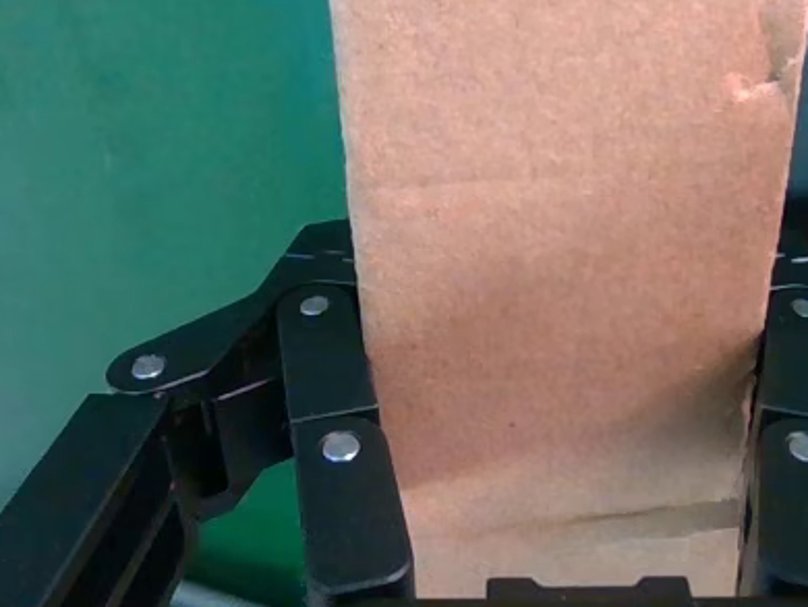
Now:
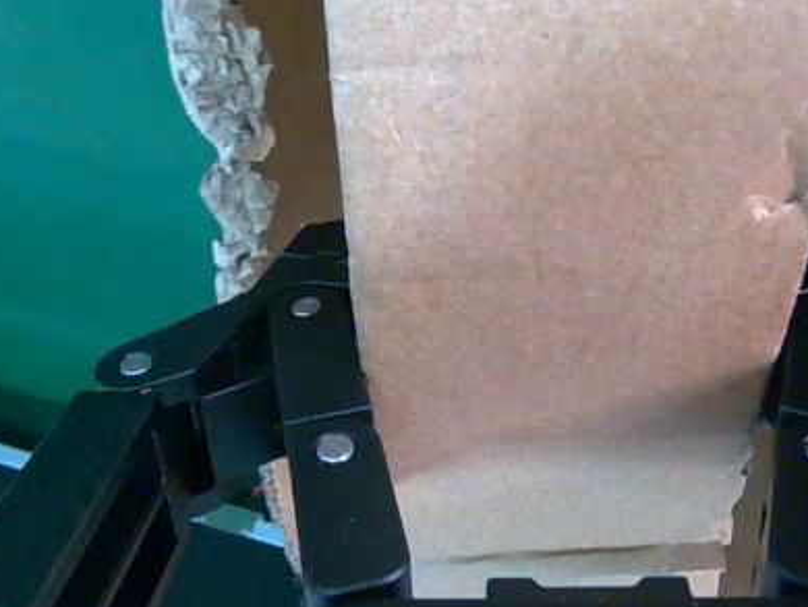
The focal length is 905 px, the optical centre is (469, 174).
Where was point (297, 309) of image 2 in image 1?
on the gripper
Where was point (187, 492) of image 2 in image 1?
on the gripper
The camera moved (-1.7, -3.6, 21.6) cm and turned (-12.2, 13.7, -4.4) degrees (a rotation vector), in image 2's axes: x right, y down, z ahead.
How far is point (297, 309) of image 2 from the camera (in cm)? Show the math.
Same point in image 1: it moves with the camera, so can't triangulate
Depth: about 12.7 cm
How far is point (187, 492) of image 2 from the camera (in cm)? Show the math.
Same point in image 1: it moves with the camera, so can't triangulate
Depth: about 11.5 cm
